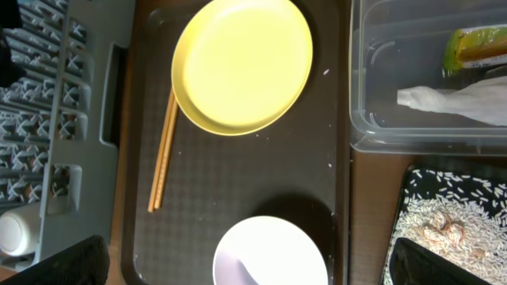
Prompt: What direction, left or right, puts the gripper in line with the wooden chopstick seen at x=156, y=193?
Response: In the photo, the wooden chopstick is found to the left of the gripper.

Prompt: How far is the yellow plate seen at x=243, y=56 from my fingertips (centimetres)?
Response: The yellow plate lies roughly 31.6 cm from the fingertips.

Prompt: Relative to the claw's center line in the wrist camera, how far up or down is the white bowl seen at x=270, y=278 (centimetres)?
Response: From the hand camera's perspective, the white bowl is offset from the gripper centerline by 18.7 cm down.

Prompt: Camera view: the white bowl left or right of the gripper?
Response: In the photo, the white bowl is found to the right of the gripper.

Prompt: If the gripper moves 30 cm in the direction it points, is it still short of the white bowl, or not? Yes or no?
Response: No.

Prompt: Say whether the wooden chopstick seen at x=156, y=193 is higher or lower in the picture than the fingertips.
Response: In the picture, the wooden chopstick seen at x=156, y=193 appears higher than the fingertips.

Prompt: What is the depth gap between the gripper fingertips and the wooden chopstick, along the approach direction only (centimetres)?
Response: Looking down the gripper's axis, the fingertips are behind the wooden chopstick by 26.4 cm.

